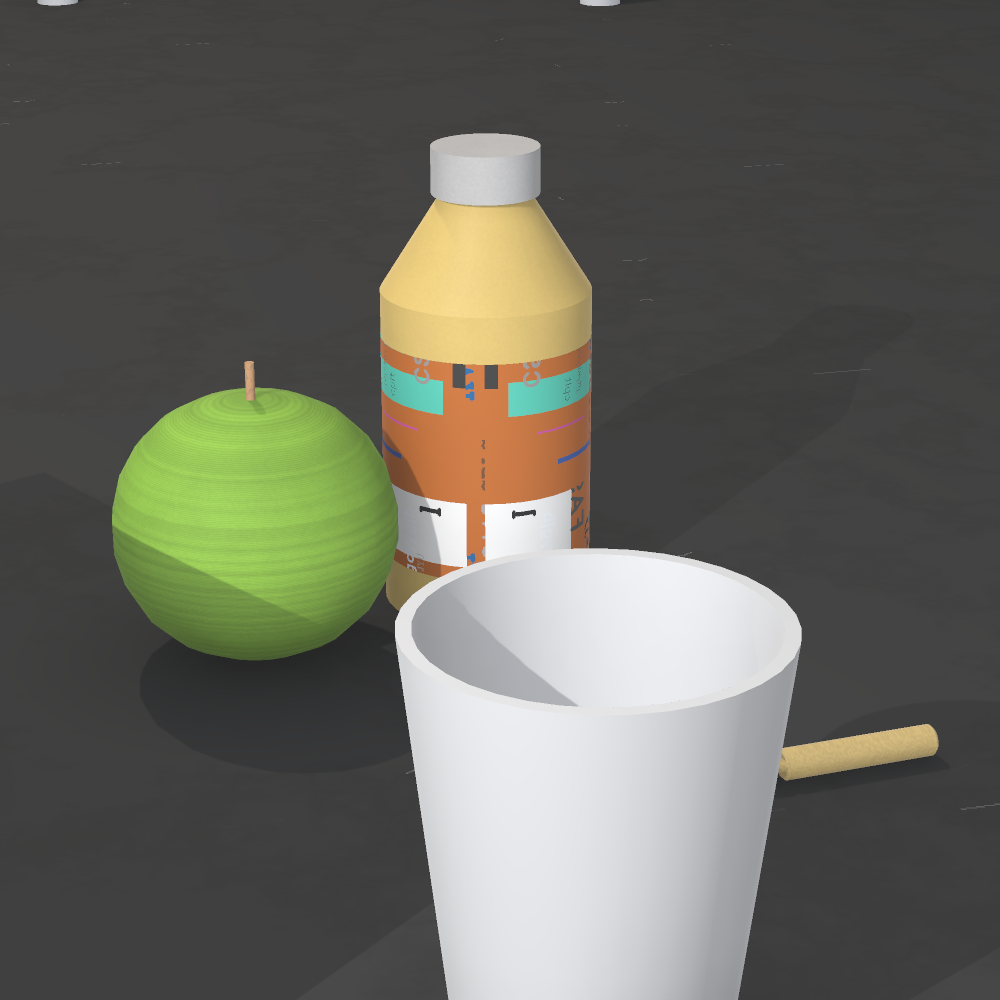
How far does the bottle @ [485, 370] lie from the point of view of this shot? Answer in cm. 63.6 cm
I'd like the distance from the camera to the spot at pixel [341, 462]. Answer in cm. 62.0 cm
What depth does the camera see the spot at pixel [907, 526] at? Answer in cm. 73.7 cm
